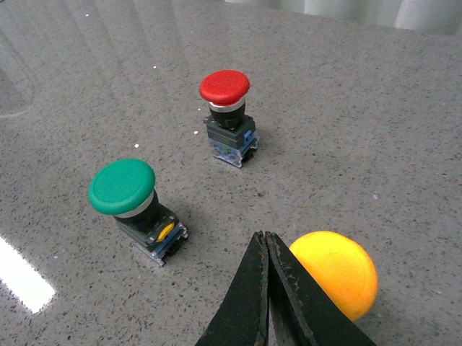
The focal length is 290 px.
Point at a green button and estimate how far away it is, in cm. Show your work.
Pixel: (123, 185)
Opposite edges: (90, 202), (153, 171)
Span in the image = sqrt((153 - 90)**2 + (202 - 171)**2) = 70 px
Physical span ~ 4.0 cm
Depth = focal length * physical span / span in the image = 290 * 4.0 / 70 = 16.6 cm
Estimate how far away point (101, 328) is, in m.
0.189
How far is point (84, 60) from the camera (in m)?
0.443
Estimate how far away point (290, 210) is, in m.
0.232
